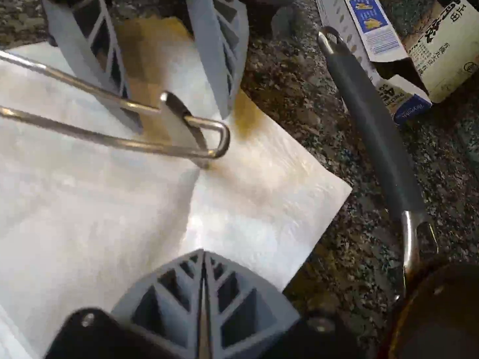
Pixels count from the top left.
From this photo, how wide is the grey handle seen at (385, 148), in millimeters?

Measured across, the grey handle seen at (385, 148) comes to 24 millimeters.

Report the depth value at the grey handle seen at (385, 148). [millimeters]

The grey handle seen at (385, 148) is at a depth of 197 millimeters.

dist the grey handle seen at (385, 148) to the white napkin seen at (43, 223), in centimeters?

From the grey handle seen at (385, 148) to the white napkin seen at (43, 223) it is 20 centimeters.

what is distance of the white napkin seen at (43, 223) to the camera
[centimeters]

The white napkin seen at (43, 223) sits 11 centimeters from the camera.

